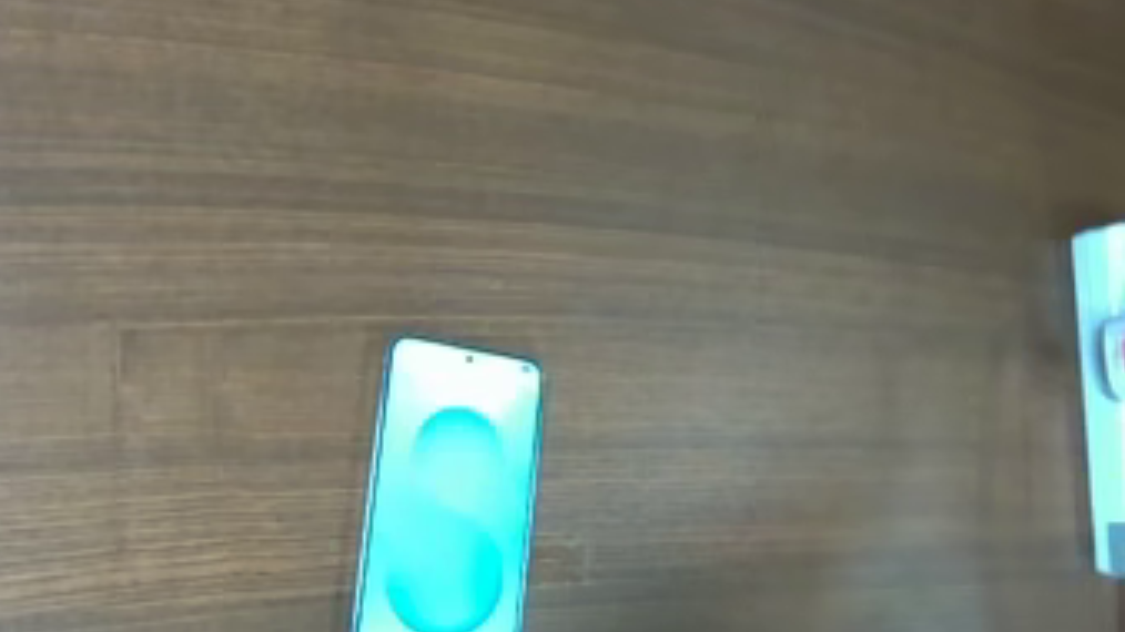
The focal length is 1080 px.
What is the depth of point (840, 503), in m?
0.540
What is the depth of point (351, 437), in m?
0.431
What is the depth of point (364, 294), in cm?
43.9
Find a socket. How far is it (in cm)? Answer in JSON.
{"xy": [1123, 274], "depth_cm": 61.9}
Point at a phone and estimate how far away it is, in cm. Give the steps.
Position in the image: (457, 444)
Edges: (367, 515), (529, 532)
Size in the image = √((529 - 367)² + (532 - 515)²) = 163 px
Real size ≈ 6.9 cm
Depth = focal length × real size / size in the image = 1080 × 6.9 / 163 = 45.7 cm
